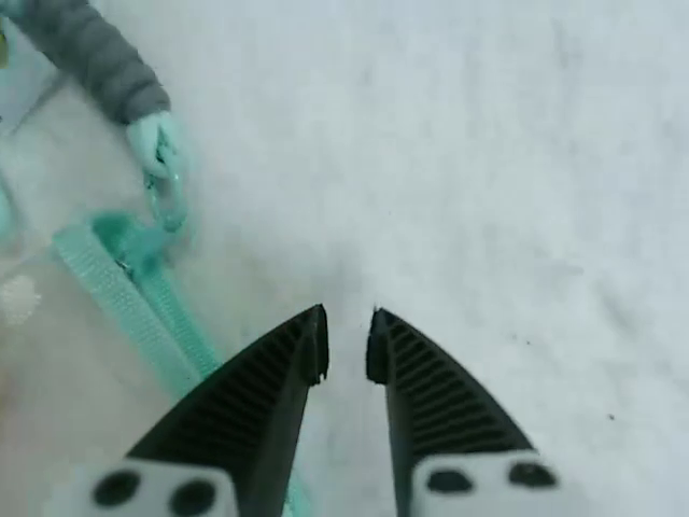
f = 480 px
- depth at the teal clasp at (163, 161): 140 millimetres.
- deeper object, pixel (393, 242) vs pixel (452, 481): Pixel (393, 242).
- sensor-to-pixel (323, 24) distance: 129 millimetres.
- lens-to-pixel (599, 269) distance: 135 millimetres.
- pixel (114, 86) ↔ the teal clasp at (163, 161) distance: 22 millimetres.
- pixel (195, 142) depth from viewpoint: 139 millimetres.
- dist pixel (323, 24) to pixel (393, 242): 62 millimetres.
